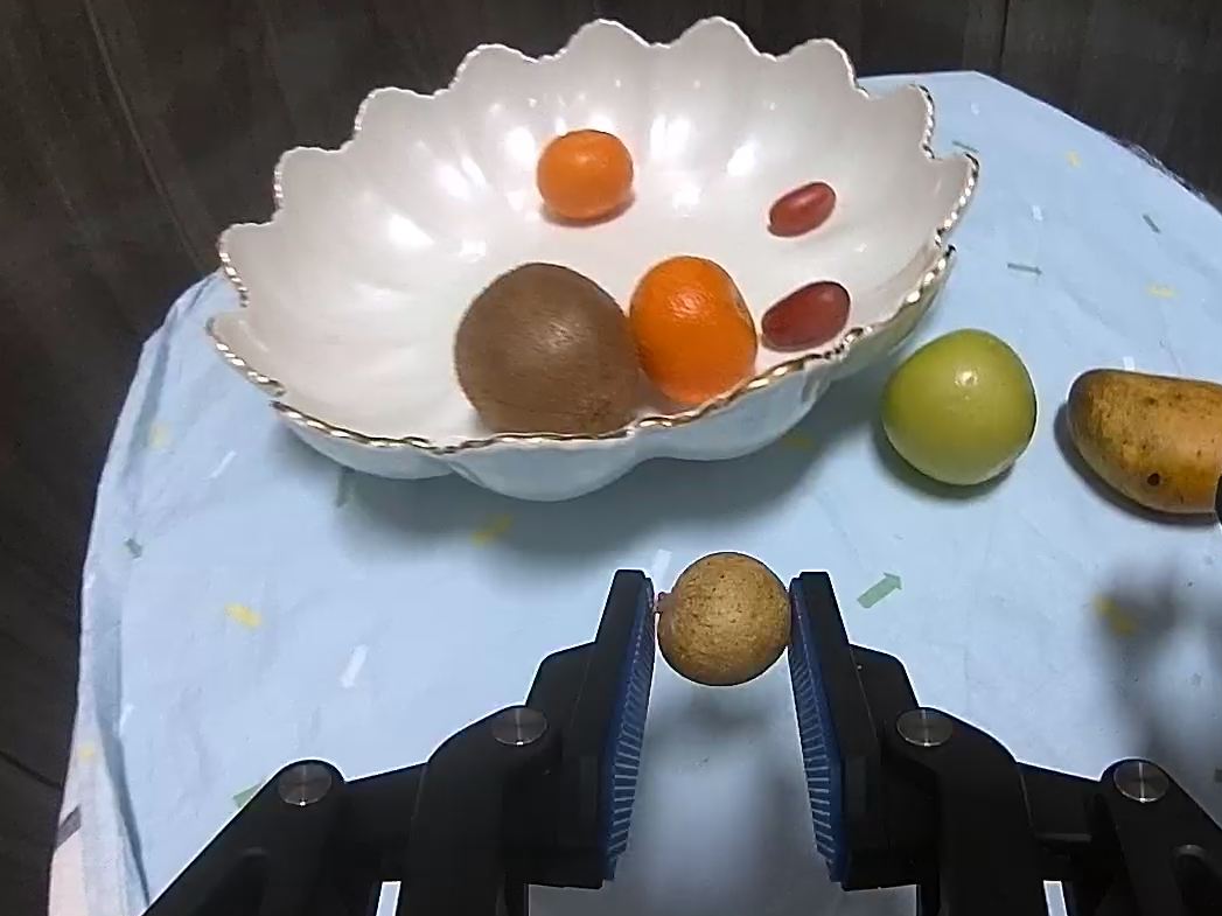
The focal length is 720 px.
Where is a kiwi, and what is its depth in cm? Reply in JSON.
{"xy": [543, 347], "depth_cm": 18.8}
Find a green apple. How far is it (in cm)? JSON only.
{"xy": [958, 404], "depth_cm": 19.4}
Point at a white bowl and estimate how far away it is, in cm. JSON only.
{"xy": [388, 230], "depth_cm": 29.5}
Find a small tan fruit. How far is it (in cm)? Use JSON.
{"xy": [725, 620], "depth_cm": 10.9}
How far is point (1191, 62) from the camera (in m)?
0.37
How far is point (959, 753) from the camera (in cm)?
7.0
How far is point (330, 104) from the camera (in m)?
0.42
